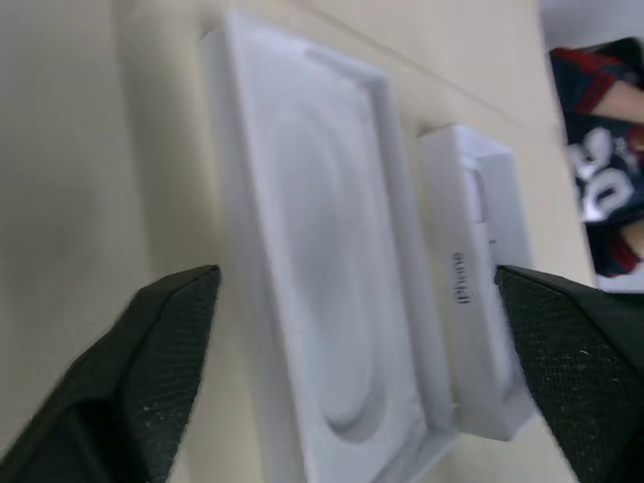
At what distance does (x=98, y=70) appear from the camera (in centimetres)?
11.8

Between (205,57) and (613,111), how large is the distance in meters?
1.065

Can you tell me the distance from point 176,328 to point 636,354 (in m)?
0.075

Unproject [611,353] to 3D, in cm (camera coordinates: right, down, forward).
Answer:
(4.5, 1.7, 6.1)

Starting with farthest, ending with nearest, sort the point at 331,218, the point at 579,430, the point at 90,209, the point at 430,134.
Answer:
1. the point at 430,134
2. the point at 331,218
3. the point at 90,209
4. the point at 579,430

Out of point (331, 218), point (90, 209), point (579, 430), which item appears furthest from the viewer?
point (331, 218)

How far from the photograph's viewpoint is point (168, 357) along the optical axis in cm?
6.9

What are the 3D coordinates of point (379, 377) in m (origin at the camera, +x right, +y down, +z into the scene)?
(0.026, 0.060, 0.175)

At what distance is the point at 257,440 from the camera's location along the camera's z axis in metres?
0.118

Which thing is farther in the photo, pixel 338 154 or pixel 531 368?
pixel 338 154

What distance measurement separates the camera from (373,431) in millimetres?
165

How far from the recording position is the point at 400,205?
20.6 cm

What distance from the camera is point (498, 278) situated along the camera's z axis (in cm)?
10.5

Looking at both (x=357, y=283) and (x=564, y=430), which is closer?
(x=564, y=430)

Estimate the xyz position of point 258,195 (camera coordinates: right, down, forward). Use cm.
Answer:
(-2.1, -1.5, 12.9)

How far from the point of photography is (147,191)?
0.122 meters

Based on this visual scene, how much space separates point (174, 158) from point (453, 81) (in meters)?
0.268

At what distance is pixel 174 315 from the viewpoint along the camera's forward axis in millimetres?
72

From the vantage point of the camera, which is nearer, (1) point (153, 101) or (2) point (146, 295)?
(2) point (146, 295)

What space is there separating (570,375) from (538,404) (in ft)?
0.057

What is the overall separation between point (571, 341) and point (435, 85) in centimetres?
26.8

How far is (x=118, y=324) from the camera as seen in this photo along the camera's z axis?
0.219ft

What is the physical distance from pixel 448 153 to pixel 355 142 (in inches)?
3.31
